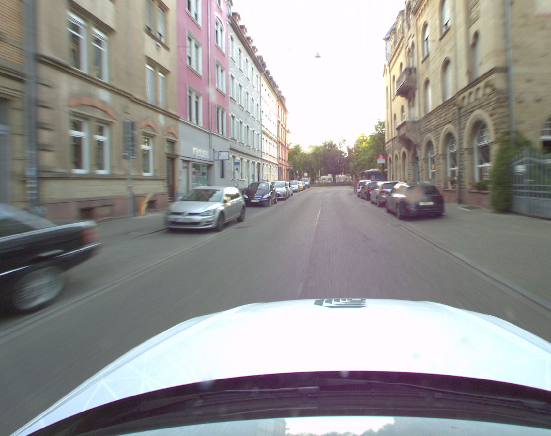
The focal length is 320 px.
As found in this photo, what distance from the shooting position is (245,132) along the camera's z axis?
33.0 metres

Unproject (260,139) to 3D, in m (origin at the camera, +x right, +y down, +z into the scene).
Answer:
(-1.65, -9.78, 40.17)

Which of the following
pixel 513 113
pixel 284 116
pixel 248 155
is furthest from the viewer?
pixel 284 116

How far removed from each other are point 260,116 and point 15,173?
32.3 meters

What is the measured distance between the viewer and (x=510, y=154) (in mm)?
9929

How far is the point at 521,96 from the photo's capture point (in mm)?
9925

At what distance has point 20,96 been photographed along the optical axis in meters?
9.86

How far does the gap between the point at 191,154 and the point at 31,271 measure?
16723 millimetres

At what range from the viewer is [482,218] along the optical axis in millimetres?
9742

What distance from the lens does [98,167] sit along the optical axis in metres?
12.9

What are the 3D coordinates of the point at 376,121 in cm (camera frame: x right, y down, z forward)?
(1610, -1501, 4685)

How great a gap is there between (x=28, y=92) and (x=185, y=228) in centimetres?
566

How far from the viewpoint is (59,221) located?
546cm

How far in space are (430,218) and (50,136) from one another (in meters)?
12.8

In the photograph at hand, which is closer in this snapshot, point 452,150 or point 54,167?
point 54,167

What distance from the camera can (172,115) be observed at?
58.4 ft

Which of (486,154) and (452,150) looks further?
(452,150)

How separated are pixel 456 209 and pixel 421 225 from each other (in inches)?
136

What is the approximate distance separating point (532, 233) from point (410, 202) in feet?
14.4

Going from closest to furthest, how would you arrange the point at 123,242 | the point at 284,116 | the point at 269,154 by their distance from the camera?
the point at 123,242
the point at 269,154
the point at 284,116

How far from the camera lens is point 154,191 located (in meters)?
16.7

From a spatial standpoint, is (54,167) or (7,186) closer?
(7,186)

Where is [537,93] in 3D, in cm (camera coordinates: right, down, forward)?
(982, -455, 986)
